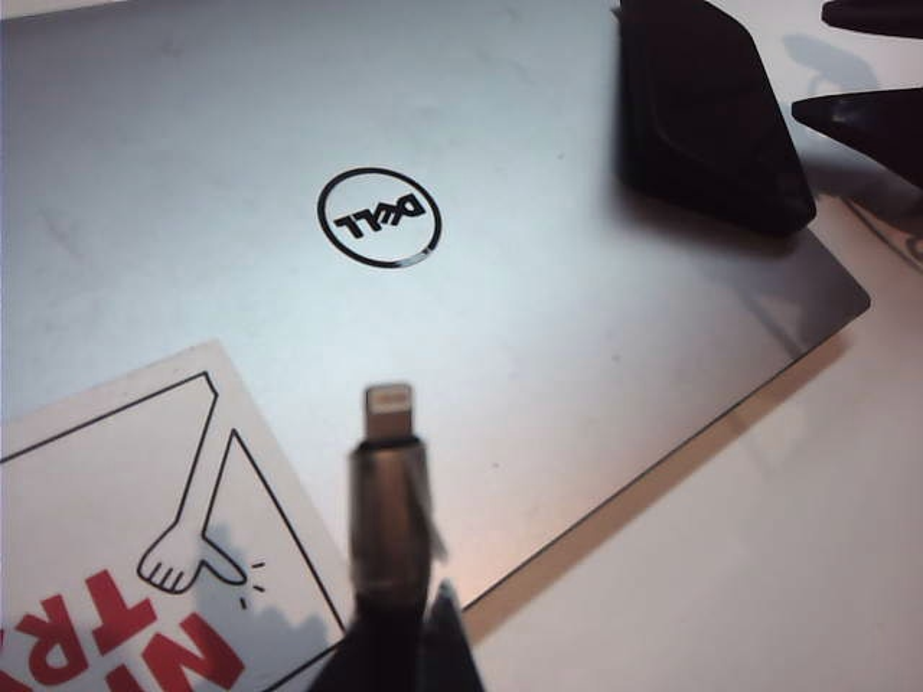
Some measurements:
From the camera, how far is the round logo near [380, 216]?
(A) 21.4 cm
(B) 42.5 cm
A
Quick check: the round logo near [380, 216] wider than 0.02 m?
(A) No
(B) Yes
B
